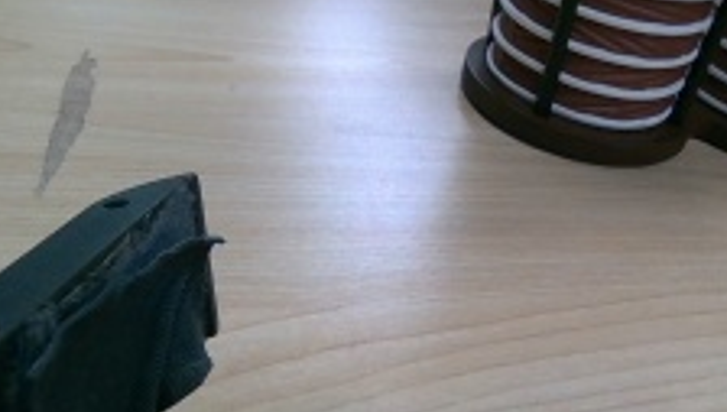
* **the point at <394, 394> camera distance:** 175 millimeters
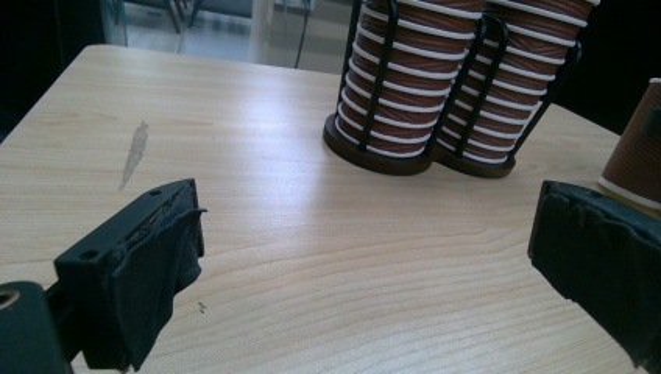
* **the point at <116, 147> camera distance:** 238 millimeters
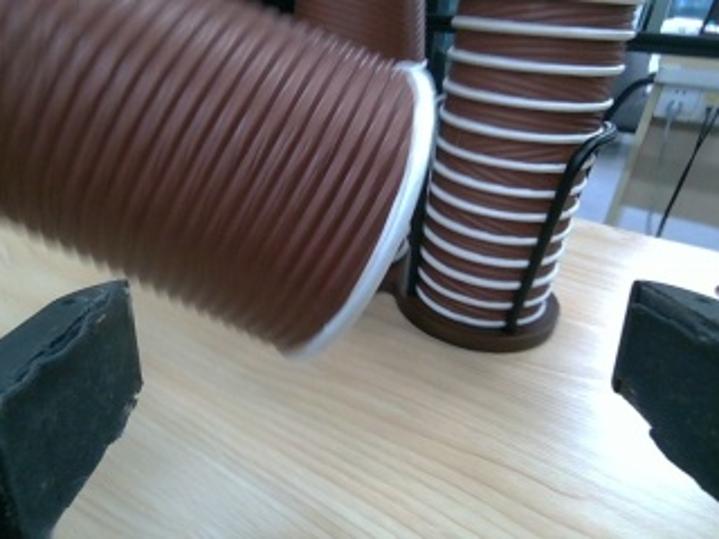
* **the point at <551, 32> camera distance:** 219 millimeters
